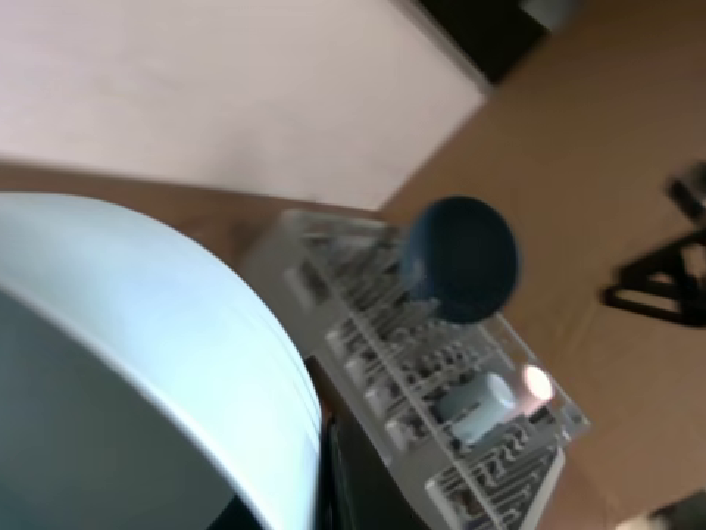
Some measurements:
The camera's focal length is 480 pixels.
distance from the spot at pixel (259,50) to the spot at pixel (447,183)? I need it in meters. 0.626m.
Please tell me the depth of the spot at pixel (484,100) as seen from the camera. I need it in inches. 41.3in.
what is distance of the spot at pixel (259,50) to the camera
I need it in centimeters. 56.9cm.
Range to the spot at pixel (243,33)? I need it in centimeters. 53.7cm.
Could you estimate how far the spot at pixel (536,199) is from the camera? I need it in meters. 1.006m.
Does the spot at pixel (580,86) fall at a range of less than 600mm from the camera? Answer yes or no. No.
